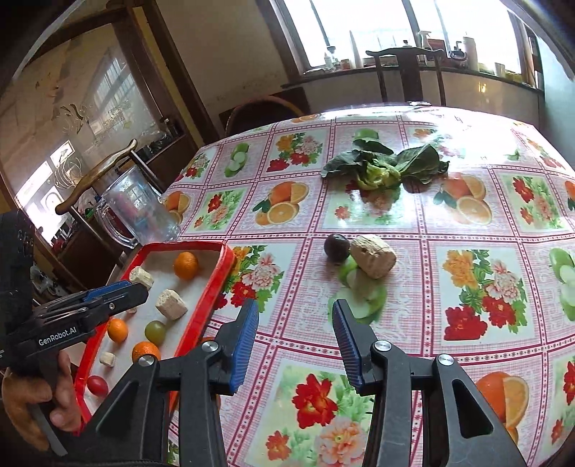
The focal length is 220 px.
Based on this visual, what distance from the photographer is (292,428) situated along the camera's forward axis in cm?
12.0

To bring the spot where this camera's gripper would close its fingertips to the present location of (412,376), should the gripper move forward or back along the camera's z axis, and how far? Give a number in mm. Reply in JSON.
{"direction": "back", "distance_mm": 67}

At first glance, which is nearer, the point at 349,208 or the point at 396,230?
the point at 396,230

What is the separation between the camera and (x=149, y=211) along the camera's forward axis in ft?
0.997

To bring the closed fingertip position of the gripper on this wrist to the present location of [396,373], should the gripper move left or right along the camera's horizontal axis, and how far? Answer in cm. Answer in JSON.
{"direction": "right", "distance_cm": 3.4}

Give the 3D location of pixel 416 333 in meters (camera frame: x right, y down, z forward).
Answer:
(0.095, 0.066, 0.141)

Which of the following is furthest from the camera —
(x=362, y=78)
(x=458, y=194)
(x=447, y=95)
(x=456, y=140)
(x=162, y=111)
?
(x=162, y=111)

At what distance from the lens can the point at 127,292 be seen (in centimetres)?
14.0

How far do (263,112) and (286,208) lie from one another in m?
1.539

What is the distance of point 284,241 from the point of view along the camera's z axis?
0.833 ft

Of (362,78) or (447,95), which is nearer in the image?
(447,95)

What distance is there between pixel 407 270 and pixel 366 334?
0.388 ft

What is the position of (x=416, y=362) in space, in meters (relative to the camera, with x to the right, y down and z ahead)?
(0.049, 0.045, 0.069)

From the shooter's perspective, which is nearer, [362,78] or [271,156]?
[271,156]

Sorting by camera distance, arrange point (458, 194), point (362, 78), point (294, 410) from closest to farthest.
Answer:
point (294, 410) < point (458, 194) < point (362, 78)

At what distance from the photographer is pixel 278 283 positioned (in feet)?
0.715

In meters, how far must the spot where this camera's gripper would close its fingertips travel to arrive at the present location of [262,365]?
0.074

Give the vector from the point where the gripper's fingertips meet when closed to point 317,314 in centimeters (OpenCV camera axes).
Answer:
(2.0, 2.1, 5.3)

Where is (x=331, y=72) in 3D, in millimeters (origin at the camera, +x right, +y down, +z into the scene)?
(253, -1156, 1103)

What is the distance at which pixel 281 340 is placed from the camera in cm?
17.5

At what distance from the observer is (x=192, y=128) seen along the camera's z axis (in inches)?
56.05

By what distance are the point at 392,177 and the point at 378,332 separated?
7.11 inches

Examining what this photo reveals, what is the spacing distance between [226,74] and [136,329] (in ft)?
5.880

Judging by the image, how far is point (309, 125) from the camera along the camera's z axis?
1.222 ft

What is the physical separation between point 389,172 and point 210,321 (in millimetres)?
261

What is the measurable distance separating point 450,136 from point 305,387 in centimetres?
39.5

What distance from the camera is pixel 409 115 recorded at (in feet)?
1.014
